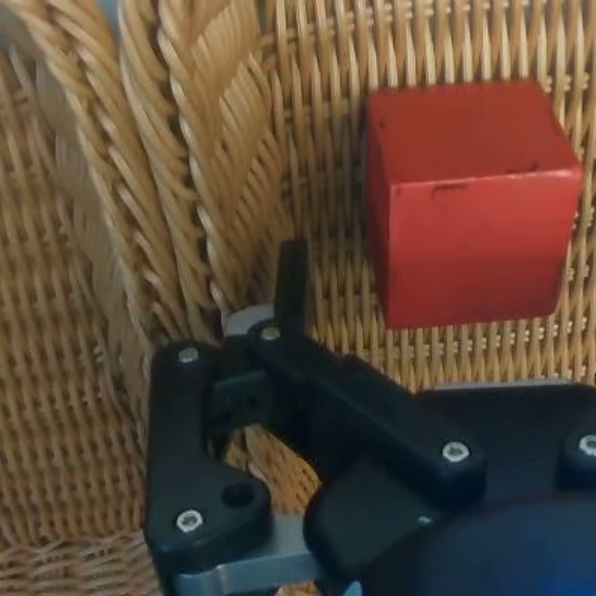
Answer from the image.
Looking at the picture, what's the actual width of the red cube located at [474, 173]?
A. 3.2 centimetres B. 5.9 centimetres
B.
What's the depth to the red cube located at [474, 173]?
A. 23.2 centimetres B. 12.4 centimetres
A.
